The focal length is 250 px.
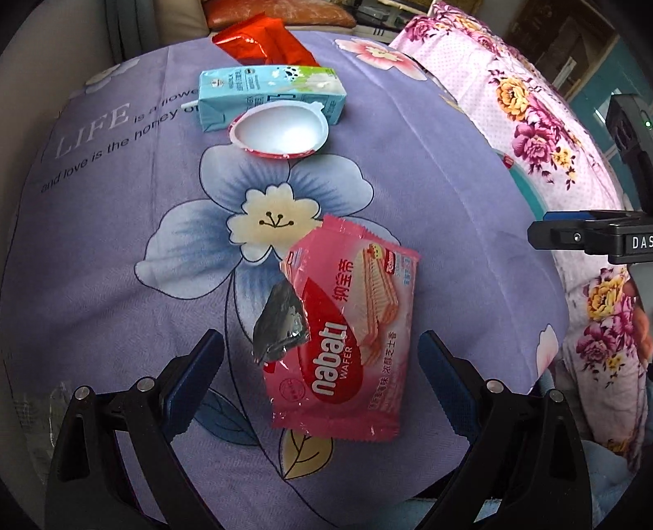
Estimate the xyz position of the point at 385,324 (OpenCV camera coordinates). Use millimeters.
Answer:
(30, 30, 122)

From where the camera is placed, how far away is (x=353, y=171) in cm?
18.9

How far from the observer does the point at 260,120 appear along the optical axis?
0.163 meters

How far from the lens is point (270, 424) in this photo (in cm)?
11.3

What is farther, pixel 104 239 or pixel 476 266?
pixel 476 266

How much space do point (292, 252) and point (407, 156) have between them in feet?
0.505

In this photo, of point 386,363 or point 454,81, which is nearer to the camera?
point 386,363

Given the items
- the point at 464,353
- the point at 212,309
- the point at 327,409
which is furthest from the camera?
the point at 464,353

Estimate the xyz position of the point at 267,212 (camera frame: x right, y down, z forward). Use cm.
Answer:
(-3.9, -3.5, 16.0)

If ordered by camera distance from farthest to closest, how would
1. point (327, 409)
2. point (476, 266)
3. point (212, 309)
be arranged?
point (476, 266), point (212, 309), point (327, 409)

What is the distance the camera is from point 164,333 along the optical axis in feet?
0.384

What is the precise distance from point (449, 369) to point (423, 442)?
0.296 ft

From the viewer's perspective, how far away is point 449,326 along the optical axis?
0.160m

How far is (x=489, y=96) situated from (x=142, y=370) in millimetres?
780

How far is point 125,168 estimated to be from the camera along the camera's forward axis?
14.7 centimetres

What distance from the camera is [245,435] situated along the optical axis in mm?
108

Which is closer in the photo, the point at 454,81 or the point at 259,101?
the point at 259,101

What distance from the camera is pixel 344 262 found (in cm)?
13.2

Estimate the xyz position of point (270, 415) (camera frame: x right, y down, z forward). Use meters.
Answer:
(-0.029, 0.080, 0.115)

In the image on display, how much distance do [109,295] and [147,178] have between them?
0.298 ft

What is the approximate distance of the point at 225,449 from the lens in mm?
102

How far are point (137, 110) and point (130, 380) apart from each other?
0.836 ft

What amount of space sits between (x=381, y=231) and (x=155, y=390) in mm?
160
